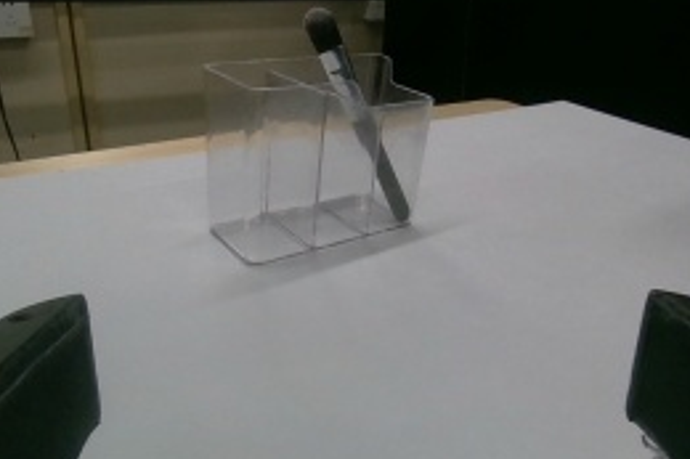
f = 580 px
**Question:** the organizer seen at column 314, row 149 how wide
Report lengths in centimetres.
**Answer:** 13.2 cm

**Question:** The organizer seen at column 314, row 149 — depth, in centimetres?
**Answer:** 31.2 cm

